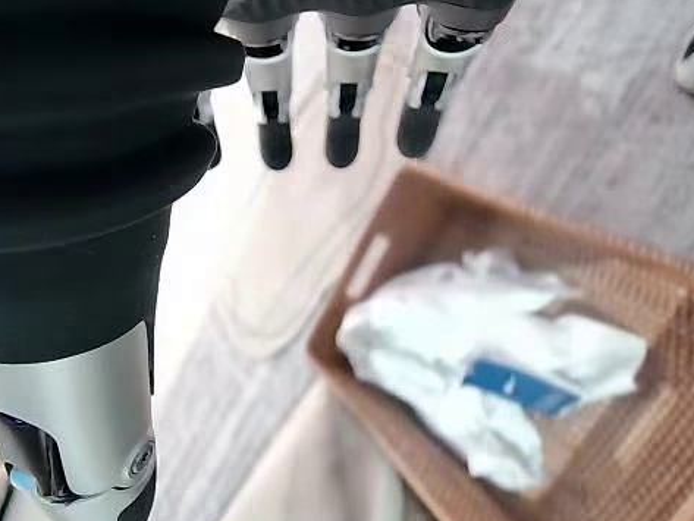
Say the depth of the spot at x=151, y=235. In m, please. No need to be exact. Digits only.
0.06
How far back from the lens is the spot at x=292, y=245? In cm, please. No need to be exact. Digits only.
104
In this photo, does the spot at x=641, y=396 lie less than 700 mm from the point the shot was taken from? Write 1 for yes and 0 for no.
1
